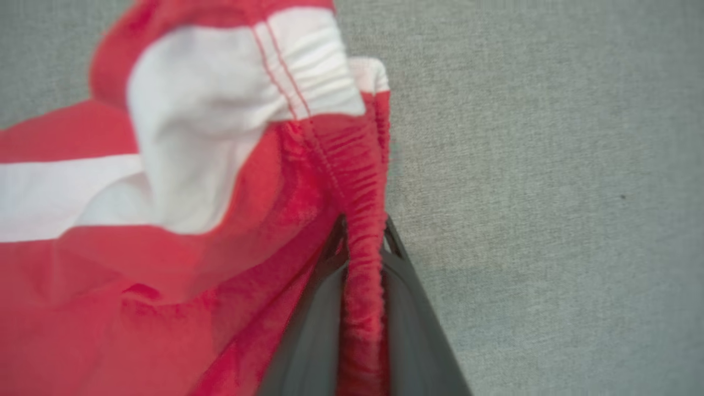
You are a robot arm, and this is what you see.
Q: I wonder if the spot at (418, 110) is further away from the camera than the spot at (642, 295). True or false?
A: False.
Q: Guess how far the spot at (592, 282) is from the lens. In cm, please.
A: About 15.0 cm.
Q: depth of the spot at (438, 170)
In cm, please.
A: About 13.6 cm.
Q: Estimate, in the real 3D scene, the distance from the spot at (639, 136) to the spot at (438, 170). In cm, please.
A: About 11.7 cm.
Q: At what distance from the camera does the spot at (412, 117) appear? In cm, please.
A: About 13.3 cm.
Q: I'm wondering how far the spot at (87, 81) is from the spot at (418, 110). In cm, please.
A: About 16.0 cm.
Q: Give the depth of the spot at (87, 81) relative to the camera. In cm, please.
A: About 12.3 cm.
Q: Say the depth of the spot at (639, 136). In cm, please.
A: About 14.2 cm.
